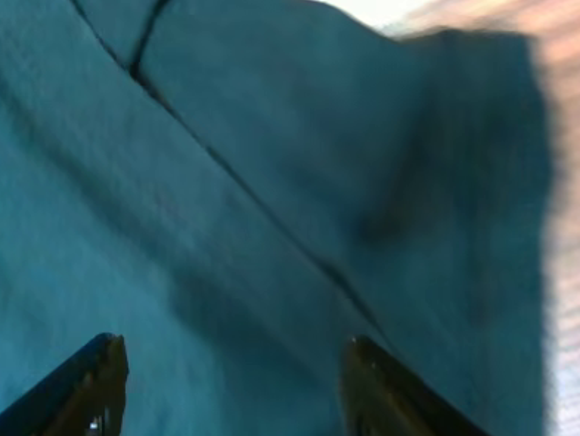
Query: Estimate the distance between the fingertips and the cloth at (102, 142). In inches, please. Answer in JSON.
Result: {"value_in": 3.1}
